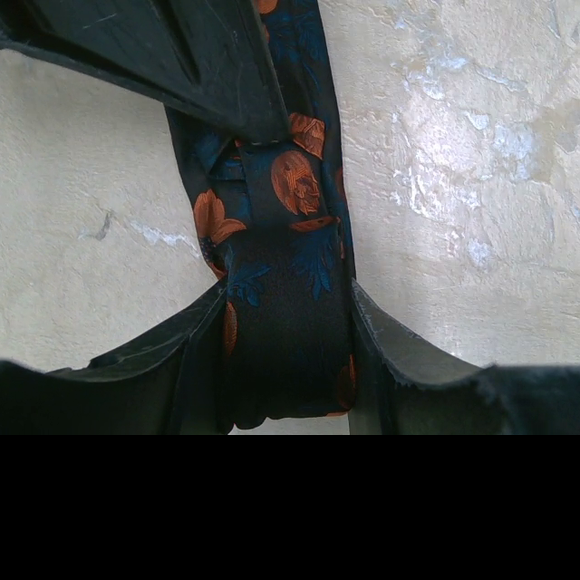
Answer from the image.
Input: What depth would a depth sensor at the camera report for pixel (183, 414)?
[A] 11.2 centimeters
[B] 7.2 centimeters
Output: B
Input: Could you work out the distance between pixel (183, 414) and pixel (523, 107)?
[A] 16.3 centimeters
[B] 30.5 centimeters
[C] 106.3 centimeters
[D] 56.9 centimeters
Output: A
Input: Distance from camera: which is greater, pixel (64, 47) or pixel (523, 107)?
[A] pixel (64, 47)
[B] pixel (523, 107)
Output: B
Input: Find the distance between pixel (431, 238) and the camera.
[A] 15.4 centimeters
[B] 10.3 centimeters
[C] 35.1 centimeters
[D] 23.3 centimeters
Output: A
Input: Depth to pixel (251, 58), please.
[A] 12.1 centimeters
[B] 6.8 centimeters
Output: A
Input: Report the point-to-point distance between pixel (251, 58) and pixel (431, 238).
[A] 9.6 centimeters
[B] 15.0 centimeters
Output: A
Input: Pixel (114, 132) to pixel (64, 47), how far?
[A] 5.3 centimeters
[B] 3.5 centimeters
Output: A
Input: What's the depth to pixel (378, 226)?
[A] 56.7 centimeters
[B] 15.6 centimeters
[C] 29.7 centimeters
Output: B
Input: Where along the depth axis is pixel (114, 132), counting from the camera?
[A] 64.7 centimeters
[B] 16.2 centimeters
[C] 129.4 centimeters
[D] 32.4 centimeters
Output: B
